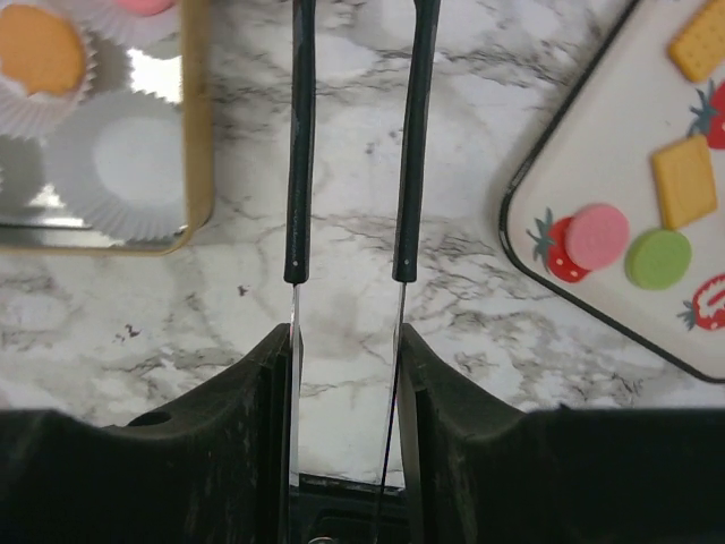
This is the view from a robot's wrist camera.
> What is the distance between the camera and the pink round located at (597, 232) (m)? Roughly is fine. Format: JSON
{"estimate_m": 0.30}
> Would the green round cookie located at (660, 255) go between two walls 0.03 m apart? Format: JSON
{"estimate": false}
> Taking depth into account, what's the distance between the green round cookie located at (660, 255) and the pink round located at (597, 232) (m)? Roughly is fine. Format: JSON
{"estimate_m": 0.05}
